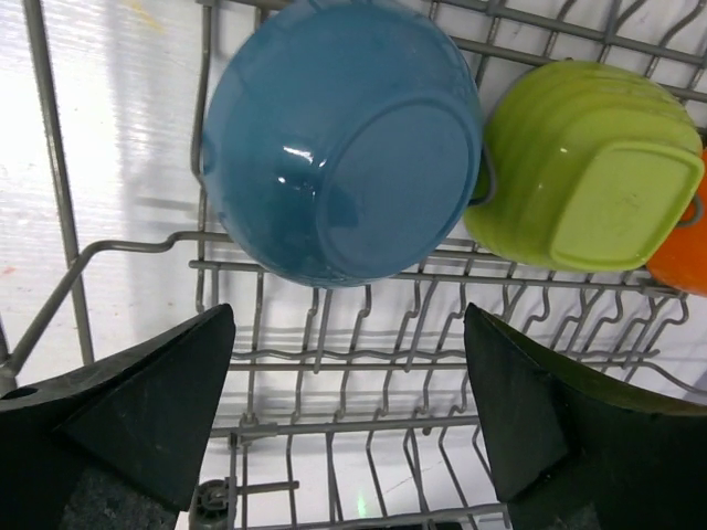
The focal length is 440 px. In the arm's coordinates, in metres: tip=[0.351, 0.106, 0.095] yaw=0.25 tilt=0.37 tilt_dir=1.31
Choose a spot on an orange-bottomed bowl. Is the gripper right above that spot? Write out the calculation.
Orange-bottomed bowl: at (678, 264)
Spot straight below the gripper: (336, 275)
Error right in the image: about 0.196 m
Error up in the image: about -0.033 m, ignoring height (the point only appears above the landing spot because of the viewpoint)
Image right, in the arm's axes = (cos(yaw), sin(yaw)) = (cos(0.25), sin(0.25)) = (0.969, 0.247)
Image up, in the arm's axes = (-sin(yaw), cos(yaw)) = (-0.247, 0.969)
Move = error right * image right + error up * image up = 0.196 * (0.969, 0.247) + (-0.033) * (-0.247, 0.969) = (0.198, 0.016) m
Target = tip + move = (0.351, 0.106) + (0.198, 0.016) = (0.549, 0.122) m
Length of the move = sqrt(0.198^2 + 0.016^2) = 0.199 m
Lined up (within 0.02 m)? 0.199 >= 0.02, so no
